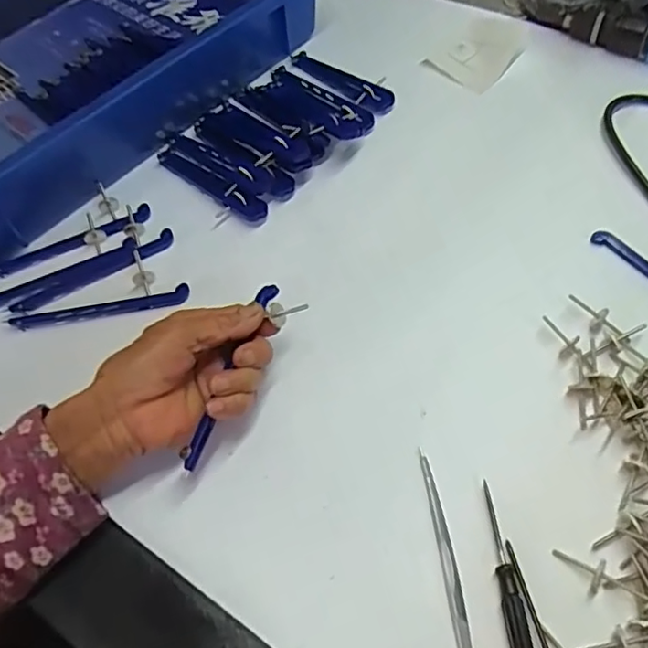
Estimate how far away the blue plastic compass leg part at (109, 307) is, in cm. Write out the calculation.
Edge pixels: (14, 327), (189, 292)
True size ≈ 12.7 cm
Size in the image = √((189 − 14)² + (327 − 292)²) = 178 px
Focal length ≈ 590 px
Distance from the camera = focal length × true size ÷ size in the image = 590 × 12.7 ÷ 178 = 42.1 cm
